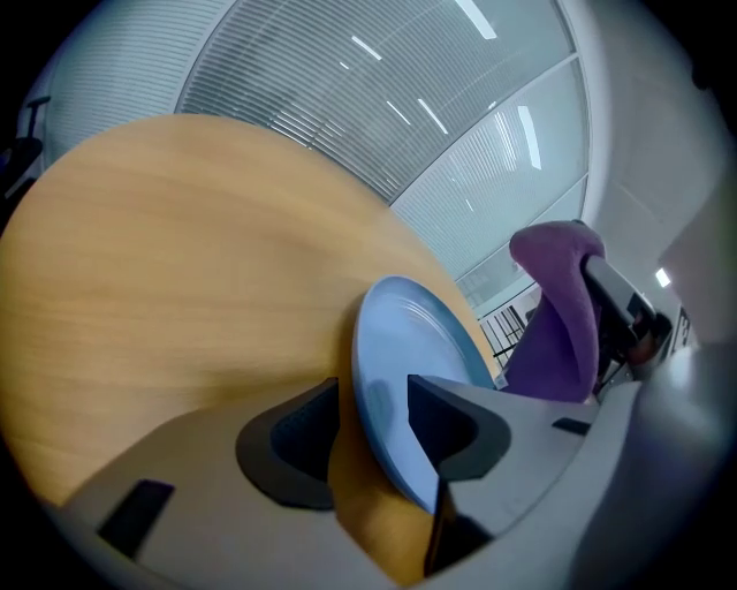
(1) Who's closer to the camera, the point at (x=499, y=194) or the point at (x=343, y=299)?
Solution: Looks like the point at (x=343, y=299).
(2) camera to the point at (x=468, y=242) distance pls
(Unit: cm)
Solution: Its depth is about 118.3 cm.
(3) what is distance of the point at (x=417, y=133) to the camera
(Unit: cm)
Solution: 58.2 cm or so.
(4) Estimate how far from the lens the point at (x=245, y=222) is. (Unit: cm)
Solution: About 13.5 cm from the camera.
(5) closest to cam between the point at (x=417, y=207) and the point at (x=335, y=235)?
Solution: Going with the point at (x=335, y=235).
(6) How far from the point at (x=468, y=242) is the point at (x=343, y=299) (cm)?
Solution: Around 132.2 cm, point to point.
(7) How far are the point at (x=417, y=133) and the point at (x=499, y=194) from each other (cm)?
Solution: 68.3 cm or so.
